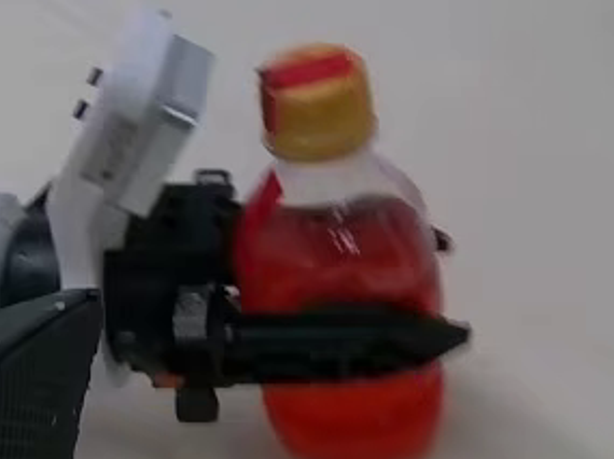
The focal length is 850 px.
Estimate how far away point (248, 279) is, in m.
0.248
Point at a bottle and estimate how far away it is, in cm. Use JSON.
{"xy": [343, 285], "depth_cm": 24.0}
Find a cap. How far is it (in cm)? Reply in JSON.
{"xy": [317, 95], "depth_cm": 21.6}
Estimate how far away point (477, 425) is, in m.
0.313
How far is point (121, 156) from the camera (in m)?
0.223
